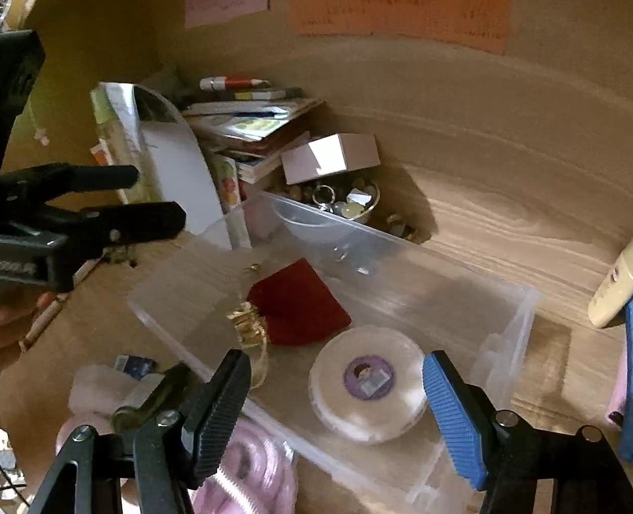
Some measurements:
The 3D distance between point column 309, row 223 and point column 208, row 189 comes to 4.5in.
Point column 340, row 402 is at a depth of 6.0in.
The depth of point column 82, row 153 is 13.0in.
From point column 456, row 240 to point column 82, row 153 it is 19.7in.
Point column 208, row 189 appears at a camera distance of 12.0in.
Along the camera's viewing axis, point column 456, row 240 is 12.7in out.
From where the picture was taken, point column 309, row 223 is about 11.0in away.
